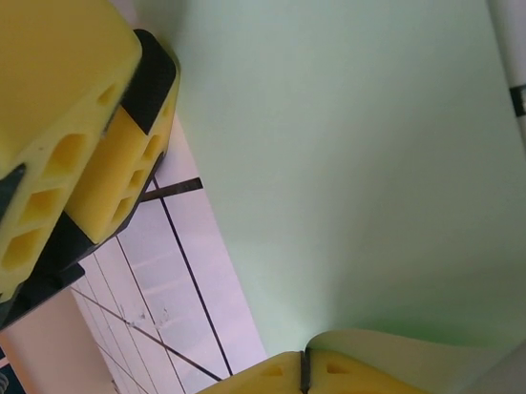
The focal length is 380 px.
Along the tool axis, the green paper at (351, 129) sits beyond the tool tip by 0.7 cm.
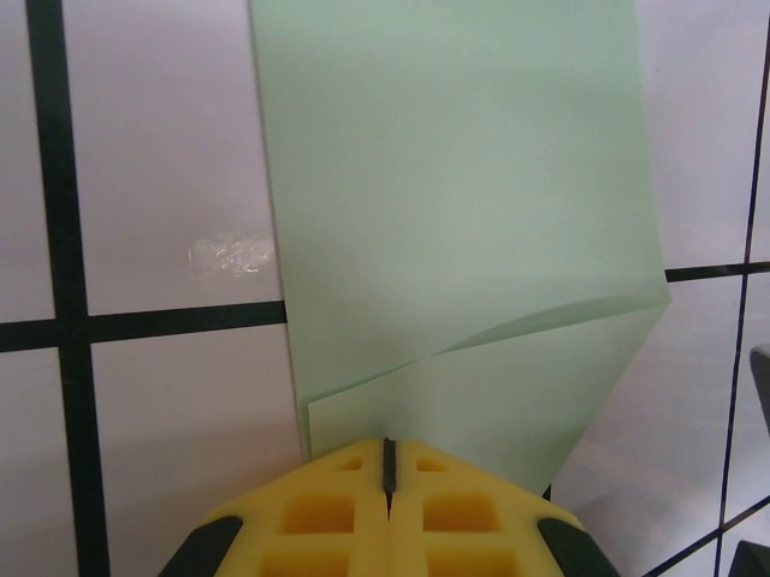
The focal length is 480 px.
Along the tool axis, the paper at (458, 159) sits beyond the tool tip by 3.1 cm.
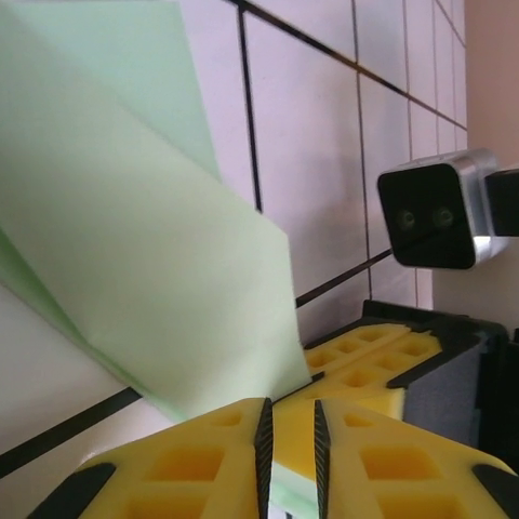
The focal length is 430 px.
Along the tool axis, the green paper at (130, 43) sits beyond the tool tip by 3.8 cm.
